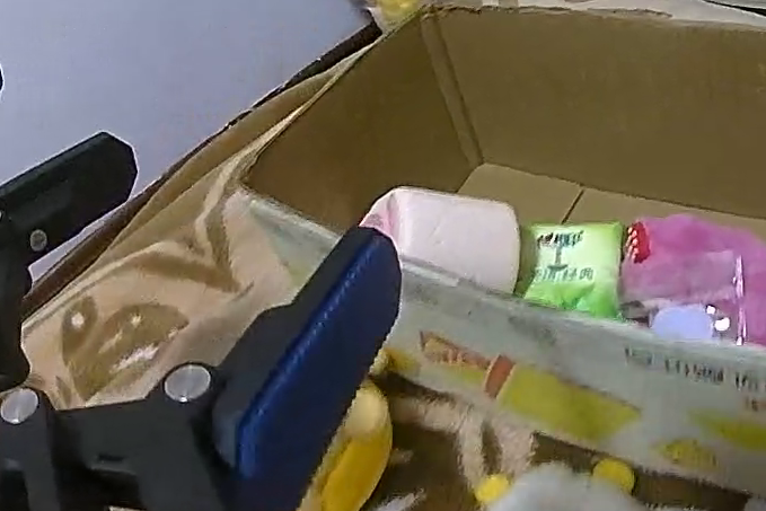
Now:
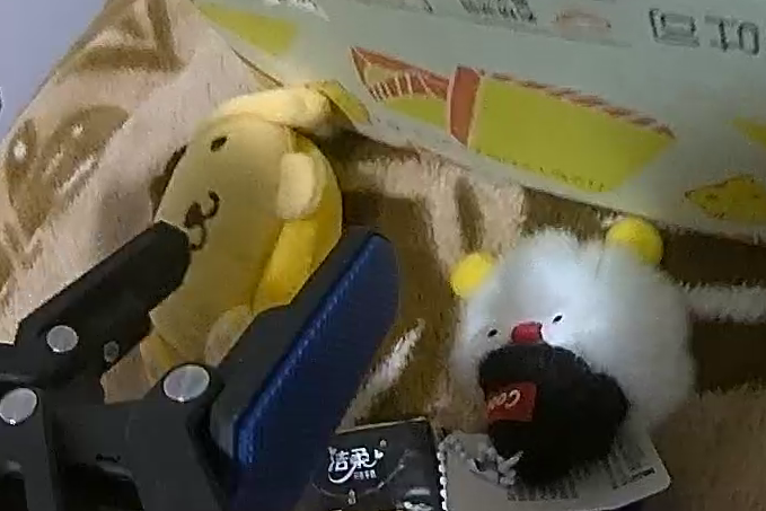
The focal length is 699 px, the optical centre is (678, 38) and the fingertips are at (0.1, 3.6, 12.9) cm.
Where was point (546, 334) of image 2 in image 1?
out of view
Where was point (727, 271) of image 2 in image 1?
[680, 499]
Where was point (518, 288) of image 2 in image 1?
[528, 500]
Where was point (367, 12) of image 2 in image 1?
[439, 315]
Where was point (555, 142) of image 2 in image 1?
[561, 408]
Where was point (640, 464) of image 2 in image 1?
out of view
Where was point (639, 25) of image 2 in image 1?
[618, 354]
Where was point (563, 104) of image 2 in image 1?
[568, 387]
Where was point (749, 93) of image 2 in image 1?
[685, 394]
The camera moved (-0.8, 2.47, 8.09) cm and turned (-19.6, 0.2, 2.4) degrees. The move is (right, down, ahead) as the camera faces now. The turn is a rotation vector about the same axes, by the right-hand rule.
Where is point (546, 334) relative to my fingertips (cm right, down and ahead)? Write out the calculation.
Match in image 1: out of view, so can't triangulate
Depth ~ 15.1 cm
Right of the camera ~ -3.1 cm
Down from the camera ~ 6.9 cm
Offset = (right, down, depth) - fingertips = (-3.1, 6.9, 15.1) - (0.1, 3.6, 12.9) = (-3.2, 3.3, 2.2) cm
Between the fingers? no
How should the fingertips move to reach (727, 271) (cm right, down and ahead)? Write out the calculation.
Match in image 1: (680, 499)
Lens distortion: too large to triangulate
Depth ~ 18.6 cm
Right of the camera ~ 1.3 cm
Down from the camera ~ 6.5 cm
Offset = (right, down, depth) - fingertips = (1.3, 6.5, 18.6) - (0.1, 3.6, 12.9) = (1.2, 2.9, 5.7) cm
Between the fingers? no
